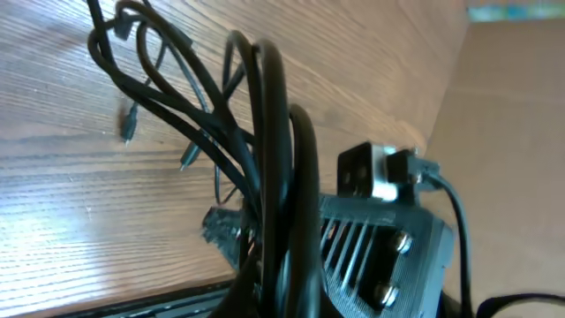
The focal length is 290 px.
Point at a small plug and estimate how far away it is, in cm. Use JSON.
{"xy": [130, 119], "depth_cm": 30.4}
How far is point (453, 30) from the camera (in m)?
0.797
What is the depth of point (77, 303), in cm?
31.9
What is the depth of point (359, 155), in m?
0.208
